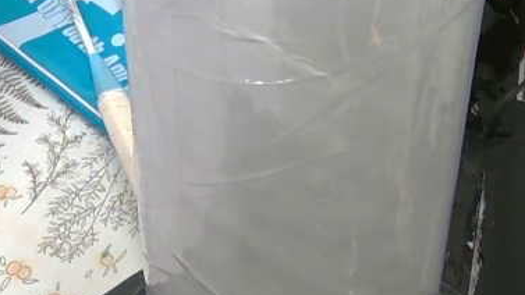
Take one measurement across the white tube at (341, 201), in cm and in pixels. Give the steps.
Actual size ≈ 5.2 cm
Endpoints: (142, 201), (450, 201)
Size in the image = 450 − 142 = 308 px
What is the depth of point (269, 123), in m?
0.076
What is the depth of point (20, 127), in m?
0.406
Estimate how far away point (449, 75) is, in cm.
8.2
